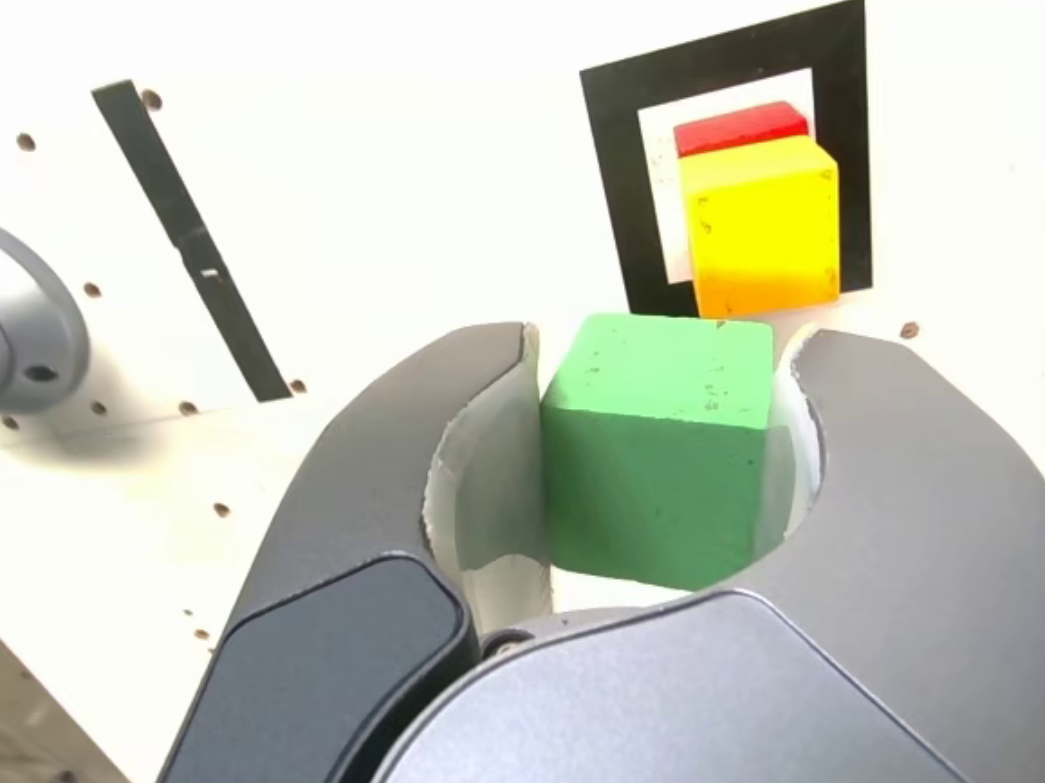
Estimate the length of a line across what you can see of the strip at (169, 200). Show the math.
True size ≈ 14.8 cm
Opposite edges: (111, 85), (270, 399)
Apparent size = sqrt((270 - 111)^2 + (399 - 85)^2) = 352 px
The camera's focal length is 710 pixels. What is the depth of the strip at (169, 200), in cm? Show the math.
Depth = focal length * true size / apparent size = 710 * 14.8 / 352 = 29.9 cm
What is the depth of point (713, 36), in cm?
24.4
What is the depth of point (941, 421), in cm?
7.9
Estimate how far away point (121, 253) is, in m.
0.316
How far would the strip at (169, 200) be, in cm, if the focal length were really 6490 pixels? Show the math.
Depth = focal length * true size / apparent size = 6490 * 14.8 / 352 = 272.9 cm
